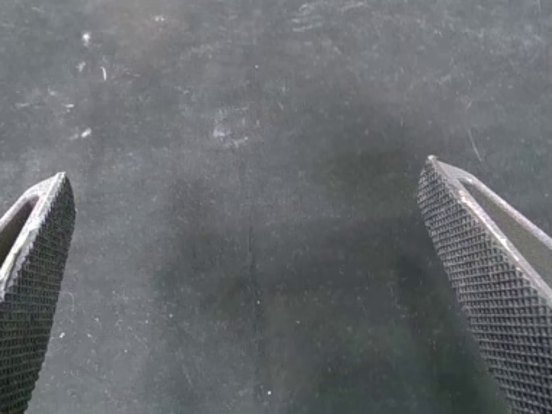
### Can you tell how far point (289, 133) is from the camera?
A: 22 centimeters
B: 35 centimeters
A

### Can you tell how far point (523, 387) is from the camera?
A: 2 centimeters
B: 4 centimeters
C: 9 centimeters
C

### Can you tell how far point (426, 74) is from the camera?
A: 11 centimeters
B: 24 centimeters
B

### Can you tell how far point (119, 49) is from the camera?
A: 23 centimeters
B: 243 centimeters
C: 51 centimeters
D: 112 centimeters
A

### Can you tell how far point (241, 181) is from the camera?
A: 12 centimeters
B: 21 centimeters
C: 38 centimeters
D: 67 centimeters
B

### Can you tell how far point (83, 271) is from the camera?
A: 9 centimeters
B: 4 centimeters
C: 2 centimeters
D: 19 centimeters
D

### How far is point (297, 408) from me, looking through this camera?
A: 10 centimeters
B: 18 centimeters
B

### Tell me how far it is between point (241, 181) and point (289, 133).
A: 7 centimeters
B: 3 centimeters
B

